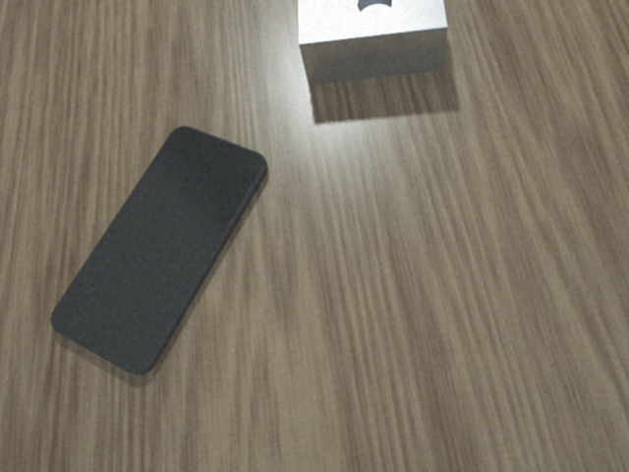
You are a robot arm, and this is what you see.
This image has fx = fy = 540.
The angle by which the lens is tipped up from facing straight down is 24°.
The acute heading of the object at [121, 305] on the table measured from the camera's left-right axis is 63°.
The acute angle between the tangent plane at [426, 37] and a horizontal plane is 90°.
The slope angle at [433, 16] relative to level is 0°.
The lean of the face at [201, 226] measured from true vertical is 90°.
